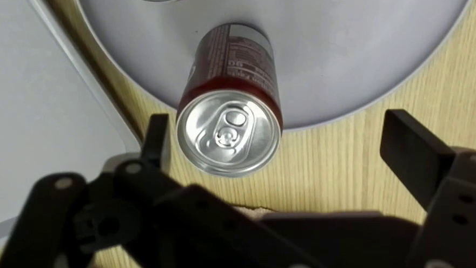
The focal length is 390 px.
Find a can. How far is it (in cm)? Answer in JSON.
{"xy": [228, 113], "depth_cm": 19.8}
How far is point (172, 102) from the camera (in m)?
0.305
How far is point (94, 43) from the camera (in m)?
0.308
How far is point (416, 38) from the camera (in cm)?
27.0
